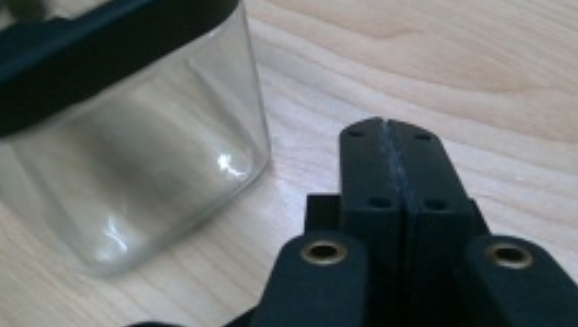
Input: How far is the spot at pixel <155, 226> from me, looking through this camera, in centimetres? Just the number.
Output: 17.0
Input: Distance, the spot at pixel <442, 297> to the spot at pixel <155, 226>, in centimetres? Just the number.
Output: 10.9
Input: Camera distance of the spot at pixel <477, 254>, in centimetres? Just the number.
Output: 7.3
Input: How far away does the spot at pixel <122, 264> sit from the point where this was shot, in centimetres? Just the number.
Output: 16.4
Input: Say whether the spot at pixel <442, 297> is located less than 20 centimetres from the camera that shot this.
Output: yep
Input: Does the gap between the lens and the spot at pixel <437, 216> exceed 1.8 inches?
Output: yep
